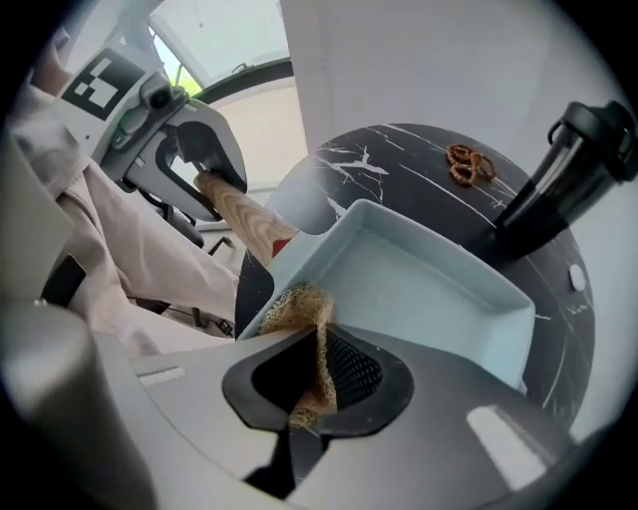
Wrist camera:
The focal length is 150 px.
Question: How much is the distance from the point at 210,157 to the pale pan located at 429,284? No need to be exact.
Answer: Roughly 0.24 m

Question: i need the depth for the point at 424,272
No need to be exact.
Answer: Roughly 0.12 m

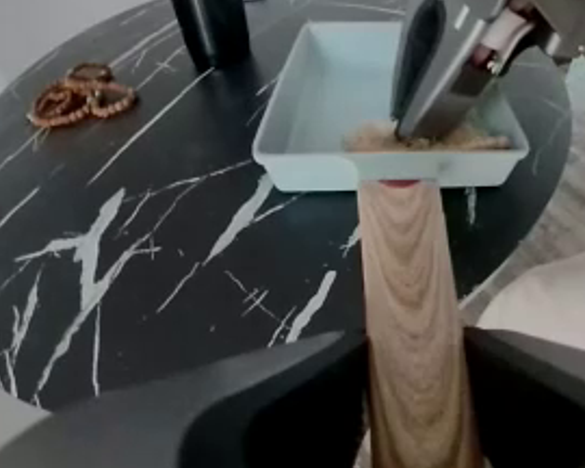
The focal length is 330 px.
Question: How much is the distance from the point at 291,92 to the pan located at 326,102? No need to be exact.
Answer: Roughly 0.03 m

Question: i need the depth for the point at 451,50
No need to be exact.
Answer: Roughly 0.13 m

